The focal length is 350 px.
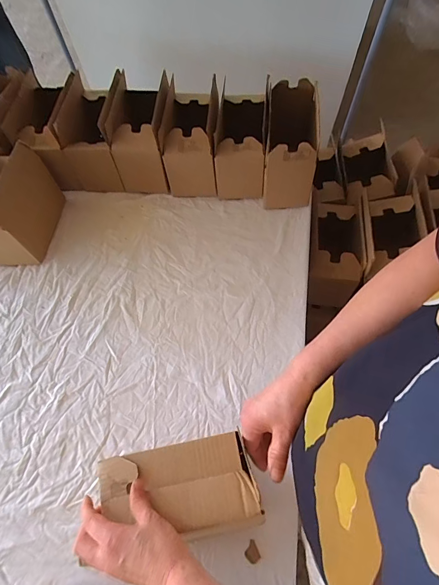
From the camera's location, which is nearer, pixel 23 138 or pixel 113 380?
pixel 113 380

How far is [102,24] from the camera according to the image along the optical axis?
0.980m

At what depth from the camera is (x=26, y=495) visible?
0.571 metres

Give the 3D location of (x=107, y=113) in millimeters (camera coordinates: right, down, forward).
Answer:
(-231, -370, 714)

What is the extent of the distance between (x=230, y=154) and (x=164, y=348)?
0.427 metres

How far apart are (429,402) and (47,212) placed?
0.831 meters

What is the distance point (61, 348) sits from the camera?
68.7 centimetres

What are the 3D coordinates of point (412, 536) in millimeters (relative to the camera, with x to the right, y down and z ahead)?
(112, 142, 201)

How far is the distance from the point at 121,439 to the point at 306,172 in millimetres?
623

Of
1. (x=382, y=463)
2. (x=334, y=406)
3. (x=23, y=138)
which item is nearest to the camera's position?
(x=382, y=463)

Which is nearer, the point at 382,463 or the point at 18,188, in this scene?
the point at 382,463

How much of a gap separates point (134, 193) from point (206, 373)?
0.489 m

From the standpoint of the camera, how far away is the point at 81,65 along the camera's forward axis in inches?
45.55

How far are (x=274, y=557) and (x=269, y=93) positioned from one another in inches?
33.61

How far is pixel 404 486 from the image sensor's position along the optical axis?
0.715 ft

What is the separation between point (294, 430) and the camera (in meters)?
0.385

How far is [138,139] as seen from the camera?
74.6 centimetres

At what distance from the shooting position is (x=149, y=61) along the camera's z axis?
1.042 metres

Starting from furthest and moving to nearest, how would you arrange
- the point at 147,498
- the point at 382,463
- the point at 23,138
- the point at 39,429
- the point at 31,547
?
the point at 23,138, the point at 39,429, the point at 31,547, the point at 147,498, the point at 382,463

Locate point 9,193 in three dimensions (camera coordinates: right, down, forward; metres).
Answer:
(-0.409, -0.192, 0.674)

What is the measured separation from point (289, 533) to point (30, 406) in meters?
0.492

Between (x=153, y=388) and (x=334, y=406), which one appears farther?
(x=153, y=388)

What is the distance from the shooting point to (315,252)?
831 millimetres
